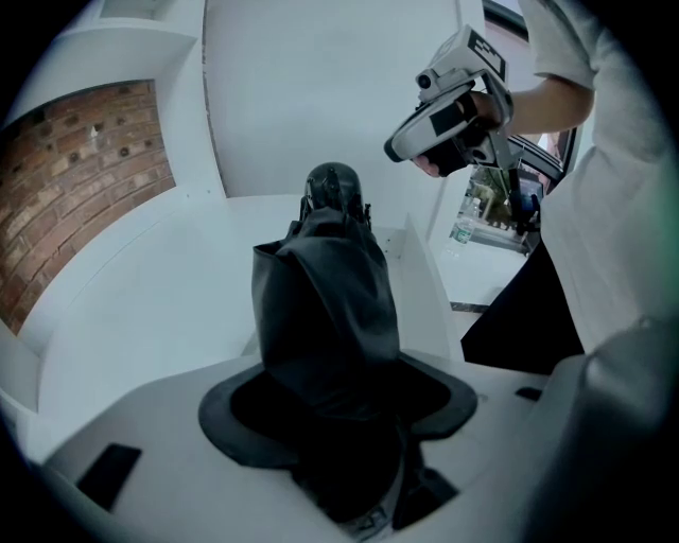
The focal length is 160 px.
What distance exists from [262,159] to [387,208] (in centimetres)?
62.5

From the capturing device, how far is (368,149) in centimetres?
53.7

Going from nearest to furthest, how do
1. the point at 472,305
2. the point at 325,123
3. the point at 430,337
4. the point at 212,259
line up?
the point at 430,337 → the point at 212,259 → the point at 325,123 → the point at 472,305

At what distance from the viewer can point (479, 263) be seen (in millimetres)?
751

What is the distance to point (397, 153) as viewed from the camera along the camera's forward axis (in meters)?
0.12

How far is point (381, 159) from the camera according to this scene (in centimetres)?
54.8

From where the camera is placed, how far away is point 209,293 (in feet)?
0.56

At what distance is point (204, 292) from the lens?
169 mm

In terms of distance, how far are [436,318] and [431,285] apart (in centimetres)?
4.1

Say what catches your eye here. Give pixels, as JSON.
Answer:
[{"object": "umbrella", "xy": [324, 308]}, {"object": "open drawer", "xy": [150, 308]}]

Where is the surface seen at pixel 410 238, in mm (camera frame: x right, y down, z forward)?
(138, -64, 294)

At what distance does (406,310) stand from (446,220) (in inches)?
22.80

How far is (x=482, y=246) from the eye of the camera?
28.55 inches

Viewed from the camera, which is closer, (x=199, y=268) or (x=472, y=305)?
(x=199, y=268)

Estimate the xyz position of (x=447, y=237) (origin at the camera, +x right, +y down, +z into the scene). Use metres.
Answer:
(0.501, -0.156, 0.653)

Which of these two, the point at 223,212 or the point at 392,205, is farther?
the point at 392,205

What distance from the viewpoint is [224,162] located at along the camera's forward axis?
64.2 centimetres

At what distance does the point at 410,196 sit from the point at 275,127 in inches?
25.66
